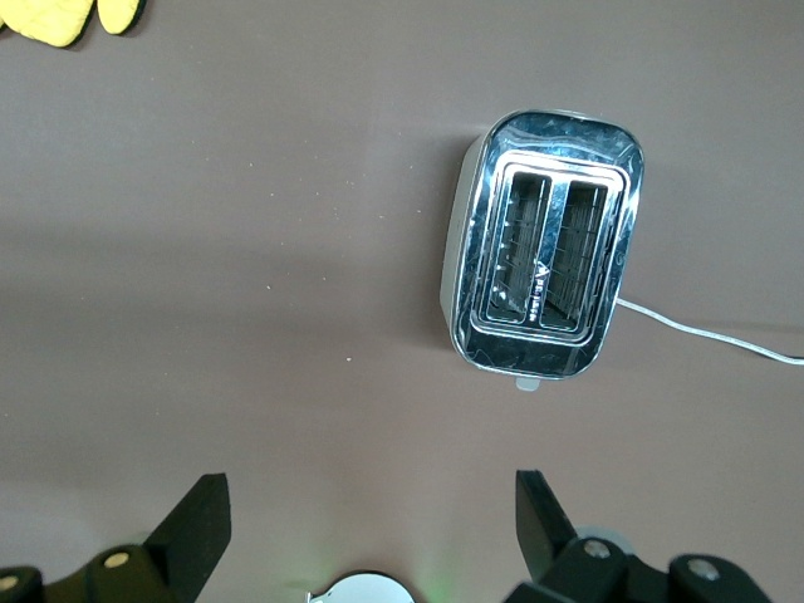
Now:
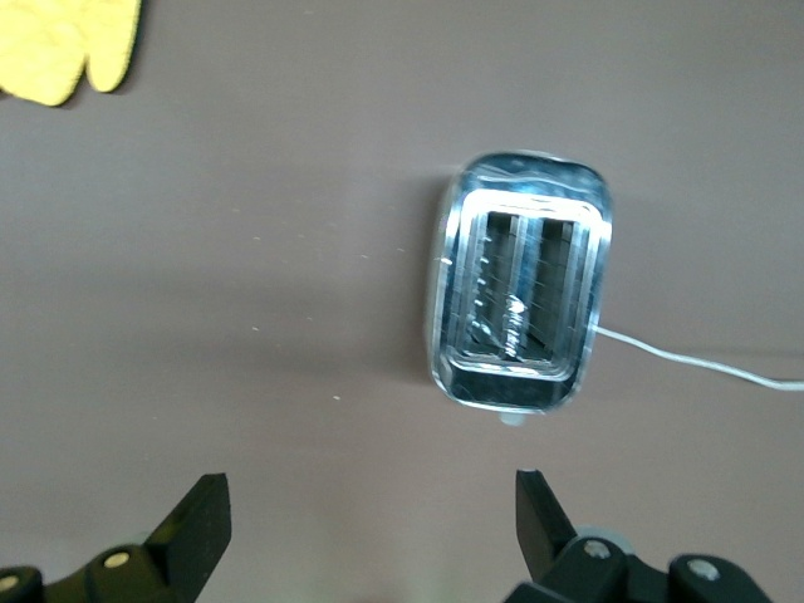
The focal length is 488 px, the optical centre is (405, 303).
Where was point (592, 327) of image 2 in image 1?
[614, 296]
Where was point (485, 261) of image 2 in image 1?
[506, 225]
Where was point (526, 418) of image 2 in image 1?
[542, 385]
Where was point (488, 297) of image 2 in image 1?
[506, 261]
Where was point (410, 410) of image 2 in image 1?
[421, 373]
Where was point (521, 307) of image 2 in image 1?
[545, 272]
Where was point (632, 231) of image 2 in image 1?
[656, 199]
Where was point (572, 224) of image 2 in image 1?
[604, 188]
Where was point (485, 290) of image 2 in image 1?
[504, 254]
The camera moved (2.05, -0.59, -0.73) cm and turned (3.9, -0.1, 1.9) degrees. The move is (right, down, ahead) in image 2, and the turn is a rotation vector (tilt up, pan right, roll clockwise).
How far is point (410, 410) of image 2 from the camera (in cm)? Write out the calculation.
Same point in image 1: (421, 373)
Lens distortion: small
Corrected for the turn = (421, 373) rotated by (-3.9, 0.1, -1.9) degrees = (425, 407)
Parallax in x = 425 - 410 = 15 px
Pixels from centre = 425 - 405 = 20 px
Depth = (focal length * move right - pixels from centre * move ahead) / parallax = (488 * 2.05 - 20 * (-0.73)) / 15 = (1000.4 - (-14.6)) / 15 = 1015 / 15 = 67.7 cm
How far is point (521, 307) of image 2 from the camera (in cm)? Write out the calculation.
Same point in image 1: (545, 272)
Lens distortion: small
Corrected for the turn = (545, 272) rotated by (-3.9, 0.1, -1.9) degrees = (545, 301)
Parallax in x = 545 - 521 = 24 px
Pixels from centre = 545 - 405 = 140 px
Depth = (focal length * move right - pixels from centre * move ahead) / parallax = (488 * 2.05 - 140 * (-0.73)) / 24 = (1000.4 - (-102.2)) / 24 = 1102.6 / 24 = 45.9 cm
